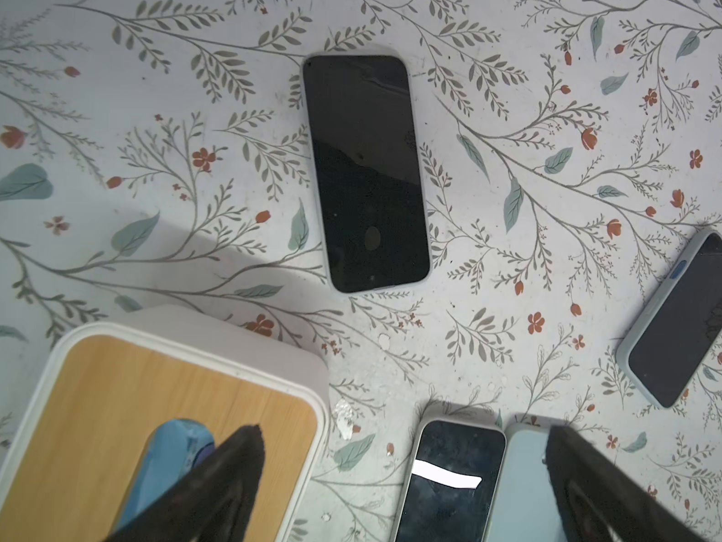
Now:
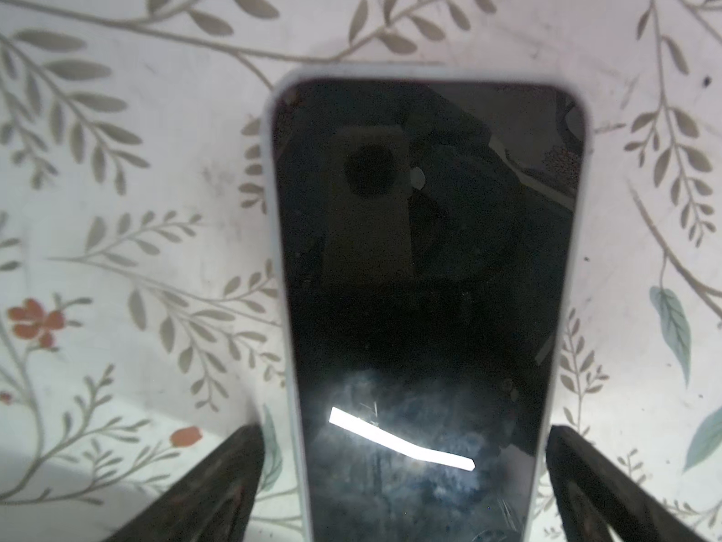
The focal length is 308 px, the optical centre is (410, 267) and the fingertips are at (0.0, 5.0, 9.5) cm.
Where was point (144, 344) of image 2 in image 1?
[248, 167]
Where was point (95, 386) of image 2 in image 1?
[224, 189]
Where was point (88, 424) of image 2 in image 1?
[218, 210]
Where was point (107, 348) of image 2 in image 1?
[231, 170]
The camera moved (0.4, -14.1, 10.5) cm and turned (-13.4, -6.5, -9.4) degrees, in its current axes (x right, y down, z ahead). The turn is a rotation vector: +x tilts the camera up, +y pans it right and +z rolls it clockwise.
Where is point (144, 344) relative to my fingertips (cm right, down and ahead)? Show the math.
Same point in image 1: (248, 167)
Lens distortion: small
Without the rotation = (248, 167) rotated by (13.4, 6.5, 9.4) degrees = (299, 62)
Parallax in y = 62 - 344 = -282 px
Pixels from centre = 62 - 267 = -205 px
Depth = (focal length * move down - pixels from centre * move ahead) / parallax = (308 * (-14.1) - (-205) * 10.5) / (-282) = (-4342.8 - (-2152.5)) / (-282) = -2190.3 / (-282) = 7.8 cm
Right of the camera = (x - centre x) * depth / focal length = (144 - 410) * 7.8 / 308 = -6.7 cm
Down from the camera = (y - centre y) * depth / focal length = (344 - 267) * 7.8 / 308 = 2.0 cm
From the fingertips = (right, down, depth) - fingertips = (-6.7, 2.0, 7.8) - (0.0, 5.0, 9.5) = (-6.7, -3.0, -1.7) cm
Would closing now pinch that exact spot? no
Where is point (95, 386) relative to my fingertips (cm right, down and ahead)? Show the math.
Same point in image 1: (224, 189)
Lens distortion: small
Without the rotation = (224, 189) rotated by (13.4, 6.5, 9.4) degrees = (274, 85)
Parallax in y = 85 - 386 = -301 px
Pixels from centre = 85 - 267 = -182 px
Depth = (focal length * move down - pixels from centre * move ahead) / parallax = (308 * (-14.1) - (-182) * 10.5) / (-301) = (-4342.8 - (-1911)) / (-301) = -2431.8 / (-301) = 8.1 cm
Right of the camera: about -8.3 cm
Down from the camera: about 2.9 cm
From the fingertips = (right, down, depth) - fingertips = (-8.3, 2.9, 8.1) - (0.0, 5.0, 9.5) = (-8.3, -2.1, -1.4) cm
Would closing now pinch that exact spot? no
